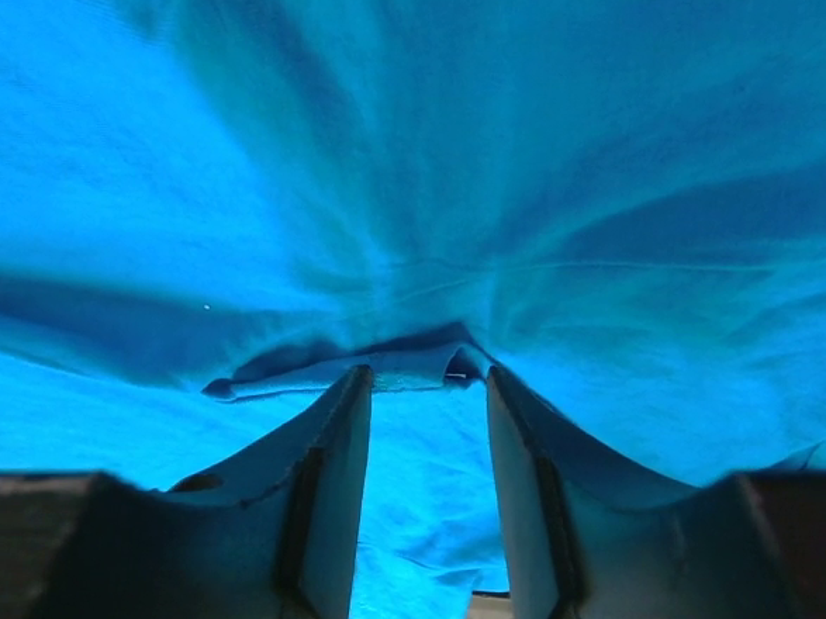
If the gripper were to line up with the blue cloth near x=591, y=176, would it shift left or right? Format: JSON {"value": "right"}
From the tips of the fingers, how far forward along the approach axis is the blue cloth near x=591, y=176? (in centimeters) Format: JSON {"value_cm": 0.6}
